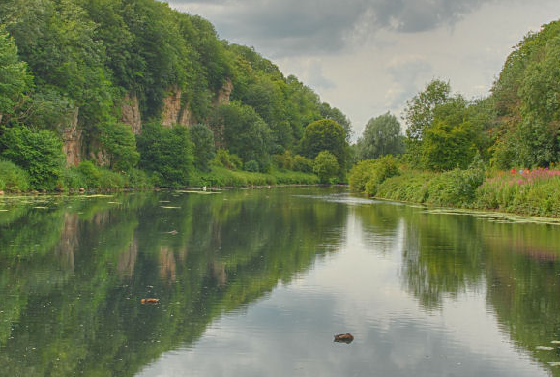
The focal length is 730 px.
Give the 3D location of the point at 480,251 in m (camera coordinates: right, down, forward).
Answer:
(4.30, 1.37, 16.11)

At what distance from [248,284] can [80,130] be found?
4634cm

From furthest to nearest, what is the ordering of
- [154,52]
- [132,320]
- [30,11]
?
1. [154,52]
2. [30,11]
3. [132,320]

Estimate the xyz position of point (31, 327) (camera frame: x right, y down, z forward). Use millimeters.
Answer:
(-2565, 1431, 7418)

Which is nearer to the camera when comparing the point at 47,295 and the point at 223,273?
the point at 47,295

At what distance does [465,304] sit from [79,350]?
5.40 m

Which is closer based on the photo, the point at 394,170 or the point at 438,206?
the point at 438,206

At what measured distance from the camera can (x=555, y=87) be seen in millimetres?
34646

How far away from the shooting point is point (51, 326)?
7503 mm

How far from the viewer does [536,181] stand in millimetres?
29613

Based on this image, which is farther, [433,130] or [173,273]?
[433,130]

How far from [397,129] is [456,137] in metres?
31.2

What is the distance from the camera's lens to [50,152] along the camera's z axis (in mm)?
44318

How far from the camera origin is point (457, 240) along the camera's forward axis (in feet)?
62.0

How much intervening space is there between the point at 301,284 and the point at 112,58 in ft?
183

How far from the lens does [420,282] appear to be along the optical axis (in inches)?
462

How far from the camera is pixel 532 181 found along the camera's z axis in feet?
98.1

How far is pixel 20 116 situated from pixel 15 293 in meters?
38.1

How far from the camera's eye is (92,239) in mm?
16729

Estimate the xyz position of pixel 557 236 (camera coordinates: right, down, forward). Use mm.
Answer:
(7251, 1253, 19700)

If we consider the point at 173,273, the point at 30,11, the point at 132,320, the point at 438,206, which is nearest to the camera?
the point at 132,320

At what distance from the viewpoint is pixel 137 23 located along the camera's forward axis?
222 feet

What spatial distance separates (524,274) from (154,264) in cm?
627
